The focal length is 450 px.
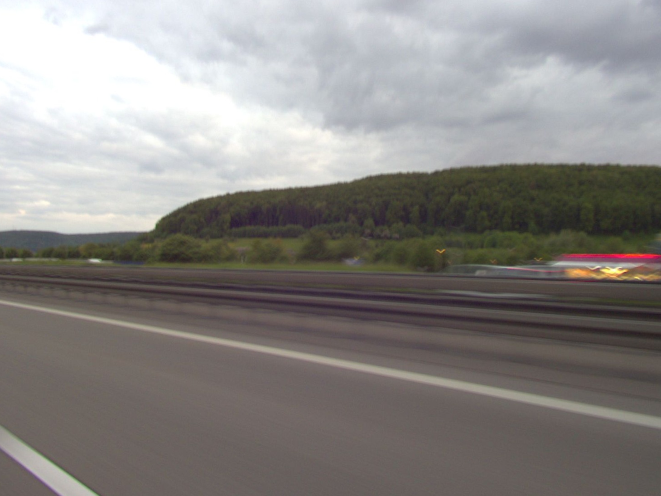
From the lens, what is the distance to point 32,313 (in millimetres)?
11808

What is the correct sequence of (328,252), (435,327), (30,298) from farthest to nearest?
(328,252) → (30,298) → (435,327)

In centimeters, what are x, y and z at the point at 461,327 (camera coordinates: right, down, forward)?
(185, 110, 668)

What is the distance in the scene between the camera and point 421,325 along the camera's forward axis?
6.98m

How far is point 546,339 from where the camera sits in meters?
6.06

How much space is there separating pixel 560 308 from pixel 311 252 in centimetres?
7109

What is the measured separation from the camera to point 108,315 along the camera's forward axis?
11.6m

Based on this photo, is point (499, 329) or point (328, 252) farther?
point (328, 252)

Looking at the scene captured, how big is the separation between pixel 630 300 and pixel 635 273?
64627 millimetres

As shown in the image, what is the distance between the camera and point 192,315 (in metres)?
11.7

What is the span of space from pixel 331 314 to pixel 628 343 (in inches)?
163

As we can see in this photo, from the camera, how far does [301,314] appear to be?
830cm

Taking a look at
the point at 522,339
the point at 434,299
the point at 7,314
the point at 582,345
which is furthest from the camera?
the point at 7,314

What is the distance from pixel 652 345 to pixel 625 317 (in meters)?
2.62

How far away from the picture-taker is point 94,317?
11.2 meters

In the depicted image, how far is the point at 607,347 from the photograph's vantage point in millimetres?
5682

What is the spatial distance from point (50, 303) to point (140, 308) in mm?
4134

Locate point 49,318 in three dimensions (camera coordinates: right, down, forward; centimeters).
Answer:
(-723, 177, 1097)

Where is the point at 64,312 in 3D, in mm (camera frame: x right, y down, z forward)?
(-7697, 1805, 12388)

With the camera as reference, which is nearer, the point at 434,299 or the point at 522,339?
the point at 522,339

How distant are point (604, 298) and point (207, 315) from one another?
28.8 ft

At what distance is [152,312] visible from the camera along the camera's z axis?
1241cm

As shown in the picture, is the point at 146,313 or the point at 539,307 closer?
the point at 539,307
